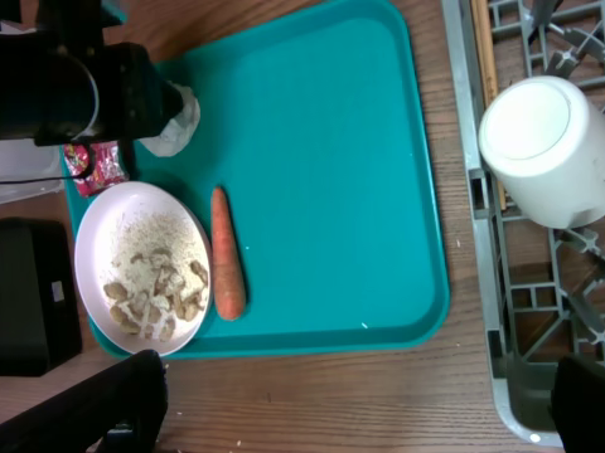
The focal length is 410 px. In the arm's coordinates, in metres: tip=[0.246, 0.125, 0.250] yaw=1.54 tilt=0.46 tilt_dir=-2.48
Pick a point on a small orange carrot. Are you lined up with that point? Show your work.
Small orange carrot: pixel (228, 277)
Where the gripper would land: (454, 243)
Error right in the picture ≈ -0.206 m
Error up in the picture ≈ -0.039 m
Picture right, in the arm's axes = (cos(yaw), sin(yaw)) = (cos(1.54), sin(1.54)) = (0.031, 1.000)
Picture up, in the arm's axes = (-sin(yaw), cos(yaw)) = (-1.000, 0.031)
Move = error right × picture right + error up × picture up = -0.206 × (0.031, 1.000) + (-0.039) × (-1.000, 0.031) = (0.033, -0.207) m
New position = tip + move = (0.246, 0.125) + (0.033, -0.207) = (0.279, -0.082) m
Distance to move = √(0.033² + (-0.207)²) = 0.210 m
Lined up (within 0.02 m)? 0.210 ≥ 0.02, so no
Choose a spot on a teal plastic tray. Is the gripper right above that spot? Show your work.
Teal plastic tray: pixel (309, 140)
Where the gripper would land: (454, 243)
Error right in the picture ≈ -0.132 m
Error up in the picture ≈ 0.090 m
Picture right, in the arm's axes = (cos(yaw), sin(yaw)) = (cos(1.54), sin(1.54)) = (0.031, 1.000)
Picture up, in the arm's axes = (-sin(yaw), cos(yaw)) = (-1.000, 0.031)
Move = error right × picture right + error up × picture up = -0.132 × (0.031, 1.000) + 0.090 × (-1.000, 0.031) = (-0.094, -0.129) m
New position = tip + move = (0.246, 0.125) + (-0.094, -0.129) = (0.152, -0.004) m
Distance to move = √((-0.094)² + (-0.129)²) = 0.160 m
Lined up (within 0.02 m)? 0.160 ≥ 0.02, so no
